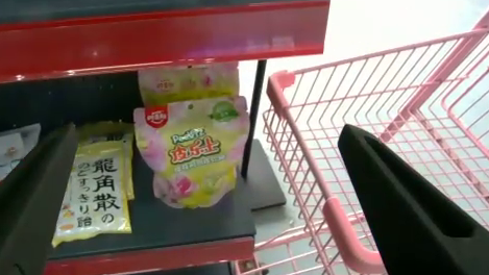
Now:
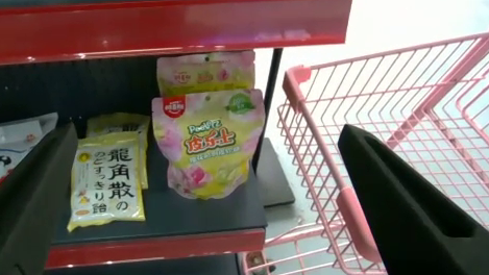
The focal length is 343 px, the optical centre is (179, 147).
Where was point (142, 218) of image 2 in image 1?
[128, 230]
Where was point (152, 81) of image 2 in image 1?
[134, 90]
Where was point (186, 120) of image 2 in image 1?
[169, 129]
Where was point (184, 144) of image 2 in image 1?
[168, 154]
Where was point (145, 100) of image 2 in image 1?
[129, 108]
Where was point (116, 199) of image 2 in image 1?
[101, 211]
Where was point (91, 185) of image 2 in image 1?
[75, 198]
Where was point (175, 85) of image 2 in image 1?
[158, 94]
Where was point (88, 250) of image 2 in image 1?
[73, 265]
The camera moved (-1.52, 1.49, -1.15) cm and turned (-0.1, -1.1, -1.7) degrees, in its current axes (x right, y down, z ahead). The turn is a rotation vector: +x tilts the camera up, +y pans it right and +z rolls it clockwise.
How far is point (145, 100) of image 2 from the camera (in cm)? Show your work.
In image 1: (129, 108)
Lens distortion: small
Without the rotation = (129, 108) rotated by (0.1, 1.1, 1.7) degrees = (137, 106)
Disparity in x = 137 - 145 = -8 px, too small to triangulate
Estimated depth ≈ 72.6 cm
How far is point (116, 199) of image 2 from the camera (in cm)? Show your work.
In image 1: (101, 211)
Lens distortion: small
Without the rotation = (101, 211) rotated by (0.1, 1.1, 1.7) degrees = (106, 208)
Disparity in x = 106 - 116 = -10 px
Pixels from centre = 106 - 179 = -73 px
Depth = (focal length × move right - pixels from centre × move ahead) / disparity = (343 × (-1.52) - (-73) × (-1.15)) / (-10) = (-521.36 - 83.95) / (-10) = -605.31 / (-10) = 60.5 cm
